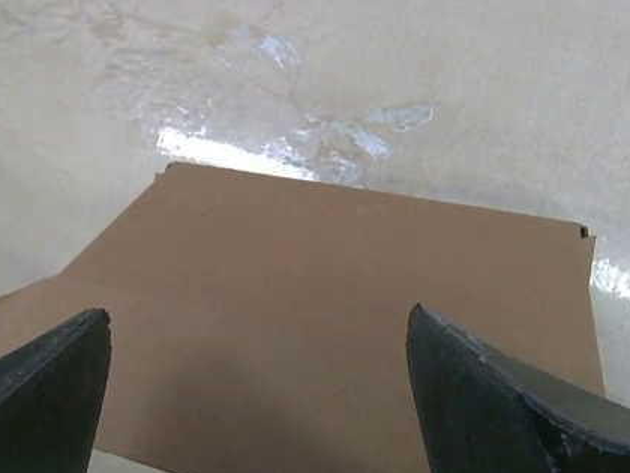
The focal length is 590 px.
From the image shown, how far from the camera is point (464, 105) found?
0.965 ft

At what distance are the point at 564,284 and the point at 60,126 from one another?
10.94 inches

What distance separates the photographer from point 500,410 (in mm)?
92

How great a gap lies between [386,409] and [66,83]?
27.6 cm

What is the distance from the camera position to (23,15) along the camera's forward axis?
346mm

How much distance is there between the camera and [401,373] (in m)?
0.18

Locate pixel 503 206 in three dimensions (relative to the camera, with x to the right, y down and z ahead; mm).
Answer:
(88, -14, 287)

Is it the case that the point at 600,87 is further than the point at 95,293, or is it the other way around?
the point at 600,87

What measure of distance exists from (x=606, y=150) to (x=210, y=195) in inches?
7.13

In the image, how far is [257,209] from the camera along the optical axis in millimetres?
250

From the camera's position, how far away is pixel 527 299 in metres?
0.21

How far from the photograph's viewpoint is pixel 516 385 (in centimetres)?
9.5

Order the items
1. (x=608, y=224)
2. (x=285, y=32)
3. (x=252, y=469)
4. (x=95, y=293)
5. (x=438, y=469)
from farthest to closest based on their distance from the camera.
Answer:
(x=285, y=32) → (x=608, y=224) → (x=95, y=293) → (x=252, y=469) → (x=438, y=469)

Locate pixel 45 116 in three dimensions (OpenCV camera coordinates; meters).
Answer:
(-0.160, -0.071, 0.338)

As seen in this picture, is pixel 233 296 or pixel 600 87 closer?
pixel 233 296

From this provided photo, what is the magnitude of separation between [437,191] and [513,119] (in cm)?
4.9

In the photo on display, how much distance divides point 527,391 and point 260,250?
0.473 feet

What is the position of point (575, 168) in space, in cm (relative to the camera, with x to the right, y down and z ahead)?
(11.9, -3.1, 28.3)

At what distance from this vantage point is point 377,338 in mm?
187

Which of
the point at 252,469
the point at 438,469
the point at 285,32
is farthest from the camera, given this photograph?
the point at 285,32

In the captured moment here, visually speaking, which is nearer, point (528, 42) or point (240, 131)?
point (528, 42)

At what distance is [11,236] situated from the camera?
1.104 ft
